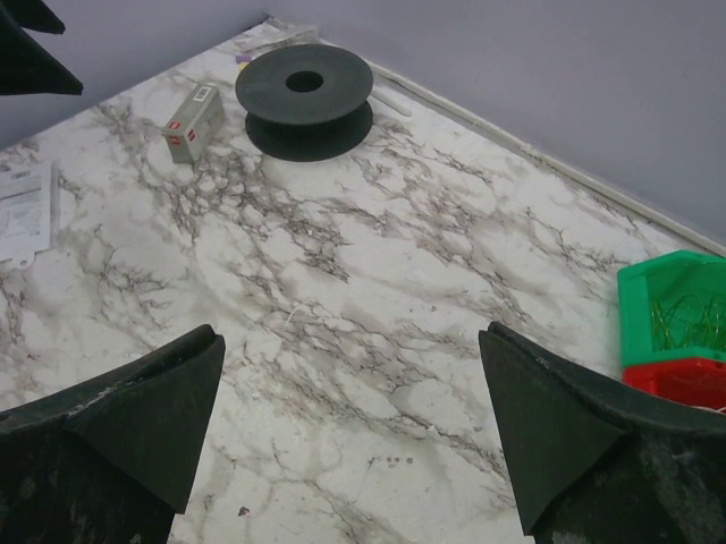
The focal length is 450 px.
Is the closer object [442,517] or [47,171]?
[442,517]

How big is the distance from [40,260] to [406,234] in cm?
46.0

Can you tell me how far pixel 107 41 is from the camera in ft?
2.392

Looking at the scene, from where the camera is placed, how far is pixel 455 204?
59.5 cm

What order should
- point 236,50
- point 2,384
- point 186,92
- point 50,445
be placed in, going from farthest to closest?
point 236,50 → point 186,92 → point 2,384 → point 50,445

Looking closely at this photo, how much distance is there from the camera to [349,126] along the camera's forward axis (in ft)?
2.233

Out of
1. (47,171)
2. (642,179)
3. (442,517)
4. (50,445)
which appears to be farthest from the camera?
(47,171)

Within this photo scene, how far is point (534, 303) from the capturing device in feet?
1.666

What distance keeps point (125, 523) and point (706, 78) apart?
618 mm

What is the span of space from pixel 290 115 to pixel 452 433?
1.461 feet

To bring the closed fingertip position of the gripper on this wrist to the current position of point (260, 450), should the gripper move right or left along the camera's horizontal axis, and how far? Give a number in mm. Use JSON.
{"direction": "left", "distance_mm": 95}

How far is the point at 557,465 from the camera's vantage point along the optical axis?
89 millimetres

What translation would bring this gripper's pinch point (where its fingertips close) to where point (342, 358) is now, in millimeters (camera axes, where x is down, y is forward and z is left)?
(69, 324, 20)

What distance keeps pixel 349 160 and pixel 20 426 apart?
1.991 feet

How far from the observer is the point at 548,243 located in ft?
1.827

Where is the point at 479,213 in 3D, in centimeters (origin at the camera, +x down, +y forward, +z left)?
(-8.1, 58.5, -14.8)

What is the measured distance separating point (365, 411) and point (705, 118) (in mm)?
495

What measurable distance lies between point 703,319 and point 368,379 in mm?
376

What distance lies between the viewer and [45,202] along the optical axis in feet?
1.960

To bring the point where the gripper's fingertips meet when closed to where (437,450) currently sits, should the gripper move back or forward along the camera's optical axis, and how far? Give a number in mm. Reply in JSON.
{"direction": "forward", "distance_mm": 270}

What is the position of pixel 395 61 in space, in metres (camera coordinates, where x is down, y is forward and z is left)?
(-0.367, 0.759, -0.049)

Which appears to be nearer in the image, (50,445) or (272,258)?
(50,445)

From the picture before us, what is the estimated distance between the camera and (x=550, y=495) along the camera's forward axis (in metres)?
0.092

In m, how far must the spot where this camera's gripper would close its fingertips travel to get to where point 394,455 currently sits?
0.309

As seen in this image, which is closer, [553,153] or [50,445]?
[50,445]

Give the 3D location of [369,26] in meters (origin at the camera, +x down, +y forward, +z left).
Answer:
(-0.422, 0.749, -0.005)

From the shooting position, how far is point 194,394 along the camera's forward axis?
12.5 cm
